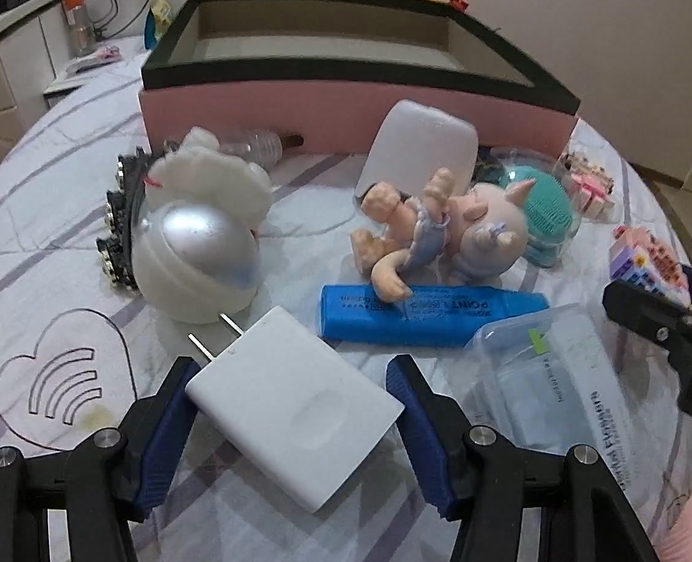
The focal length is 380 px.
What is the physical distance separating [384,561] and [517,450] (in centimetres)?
5.7

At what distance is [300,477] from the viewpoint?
8.3 centimetres

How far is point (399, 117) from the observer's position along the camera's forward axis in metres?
0.164

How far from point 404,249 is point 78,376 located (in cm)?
13.5

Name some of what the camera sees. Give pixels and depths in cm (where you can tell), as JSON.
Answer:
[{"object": "blue marker", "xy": [428, 313], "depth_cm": 14.0}, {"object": "bed", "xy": [56, 255], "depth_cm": 13.6}, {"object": "clear plastic pack", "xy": [550, 383]}, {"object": "pink box", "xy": [349, 66], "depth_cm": 17.1}, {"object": "white charger", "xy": [294, 408], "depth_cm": 9.2}]

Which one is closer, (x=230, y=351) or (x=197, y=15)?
(x=230, y=351)

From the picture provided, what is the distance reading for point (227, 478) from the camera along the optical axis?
10.2cm

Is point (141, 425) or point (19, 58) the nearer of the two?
point (141, 425)

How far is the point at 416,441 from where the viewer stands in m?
0.090

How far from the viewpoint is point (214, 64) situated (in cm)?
15.5

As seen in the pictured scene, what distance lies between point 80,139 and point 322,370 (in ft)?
0.727

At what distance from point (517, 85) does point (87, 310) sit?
26.1cm

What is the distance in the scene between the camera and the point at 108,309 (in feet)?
0.419

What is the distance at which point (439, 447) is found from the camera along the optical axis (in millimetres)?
76

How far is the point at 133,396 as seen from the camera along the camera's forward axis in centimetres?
11.1

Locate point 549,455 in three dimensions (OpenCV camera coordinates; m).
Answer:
(0.051, 0.042, 0.074)

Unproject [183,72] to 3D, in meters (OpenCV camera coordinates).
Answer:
(-0.077, -0.104, 0.153)

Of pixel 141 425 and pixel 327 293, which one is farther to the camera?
pixel 327 293
